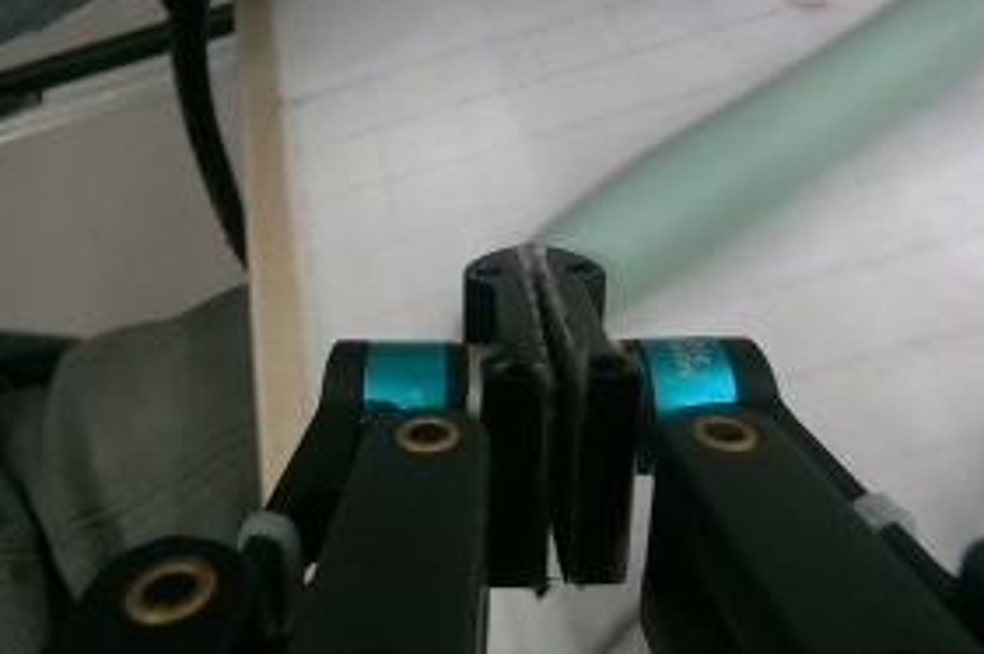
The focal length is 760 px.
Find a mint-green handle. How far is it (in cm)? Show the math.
Location: (730, 169)
Edge pixels: (747, 96), (804, 179)
Span in pixels = sqrt((804 - 747)**2 + (179 - 96)**2) = 101 px
Physical span ~ 2.2 cm
Distance from the camera = focal length * physical span / span in pixels = 760 * 2.2 / 101 = 16.6 cm
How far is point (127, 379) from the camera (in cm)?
27.7
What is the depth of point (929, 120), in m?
0.17
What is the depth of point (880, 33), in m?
0.17
